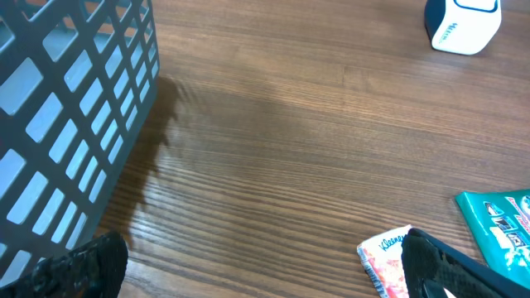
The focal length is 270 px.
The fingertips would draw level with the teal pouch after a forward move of 152 mm.
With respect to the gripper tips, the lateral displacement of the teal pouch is 242 mm to the right.
